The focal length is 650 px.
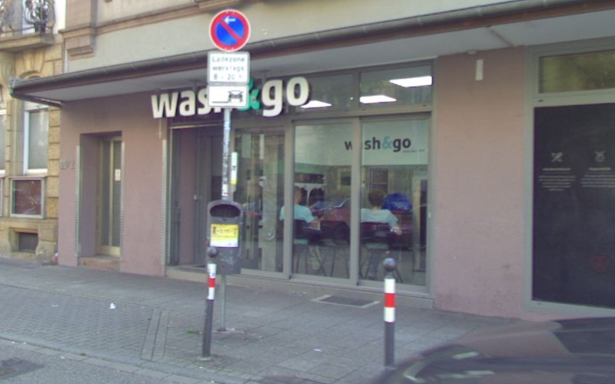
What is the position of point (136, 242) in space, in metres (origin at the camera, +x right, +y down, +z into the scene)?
(-2.86, 0.81, 10.49)

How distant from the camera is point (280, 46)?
25.5 feet

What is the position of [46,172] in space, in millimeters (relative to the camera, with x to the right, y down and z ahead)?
(-5246, -389, 12463)

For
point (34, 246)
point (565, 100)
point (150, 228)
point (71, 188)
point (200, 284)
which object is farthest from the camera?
point (34, 246)

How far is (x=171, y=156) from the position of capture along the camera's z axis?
33.6 feet

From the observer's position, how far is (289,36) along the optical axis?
7.55 metres

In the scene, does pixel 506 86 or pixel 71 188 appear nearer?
pixel 506 86

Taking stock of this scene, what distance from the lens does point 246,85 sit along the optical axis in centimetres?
650

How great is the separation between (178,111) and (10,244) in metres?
5.59

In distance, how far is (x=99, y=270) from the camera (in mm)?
10876

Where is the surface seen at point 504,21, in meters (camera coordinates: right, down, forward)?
(1.92, -1.65, 6.73)

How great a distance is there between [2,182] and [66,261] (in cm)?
270

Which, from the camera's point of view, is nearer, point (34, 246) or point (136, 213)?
point (136, 213)

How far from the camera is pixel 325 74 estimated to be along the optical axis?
8.83 meters

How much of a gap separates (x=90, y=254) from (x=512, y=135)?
24.9 feet

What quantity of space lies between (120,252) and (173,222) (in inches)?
67.8

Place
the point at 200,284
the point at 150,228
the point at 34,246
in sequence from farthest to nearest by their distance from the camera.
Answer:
the point at 34,246
the point at 150,228
the point at 200,284

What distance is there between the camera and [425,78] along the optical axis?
30.4 feet

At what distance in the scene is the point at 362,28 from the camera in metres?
7.21

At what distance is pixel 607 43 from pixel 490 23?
1268 millimetres

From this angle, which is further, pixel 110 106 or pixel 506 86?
pixel 110 106

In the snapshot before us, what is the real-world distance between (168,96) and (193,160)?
151 cm

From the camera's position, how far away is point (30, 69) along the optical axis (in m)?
12.3
